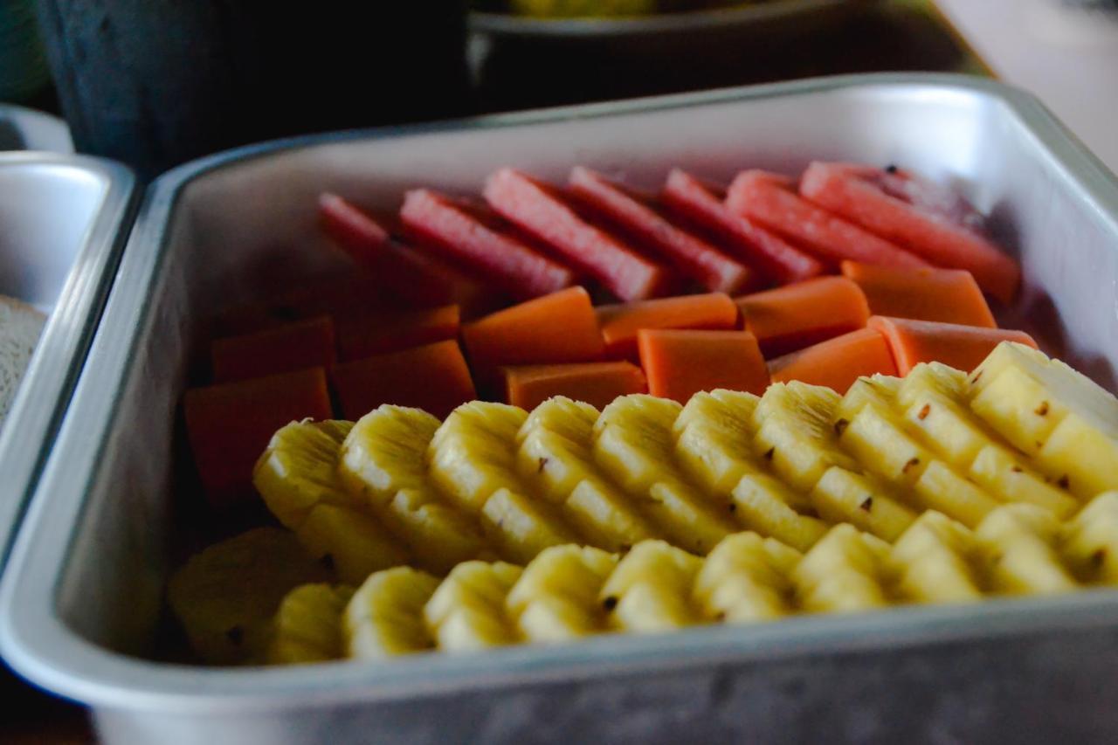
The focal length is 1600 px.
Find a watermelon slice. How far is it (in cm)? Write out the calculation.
Pixel: (914, 219)
Endpoints: (810, 166), (1018, 273)
Apparent size = √((1018 − 810)² + (273 − 166)²) = 234 px
True size ≈ 10.7 cm
Distance from the camera = focal length × true size / apparent size = 1600 × 10.7 / 234 = 73.2 cm
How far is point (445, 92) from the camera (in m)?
0.80
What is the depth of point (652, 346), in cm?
64.5
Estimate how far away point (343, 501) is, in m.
0.54
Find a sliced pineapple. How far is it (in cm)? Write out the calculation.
Pixel: (971, 438)
Endpoints: (905, 378), (1061, 517)
Apparent size = √((1061 − 905)² + (517 − 378)²) = 209 px
True size ≈ 6.8 cm
Distance from the camera = focal length × true size / apparent size = 1600 × 6.8 / 209 = 52.1 cm
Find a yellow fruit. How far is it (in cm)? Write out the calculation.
Pixel: (239, 592)
Endpoints: (187, 638), (296, 541)
Apparent size = √((296 − 187)² + (638 − 541)²) = 146 px
True size ≈ 4.9 cm
Distance from the camera = focal length × true size / apparent size = 1600 × 4.9 / 146 = 53.7 cm
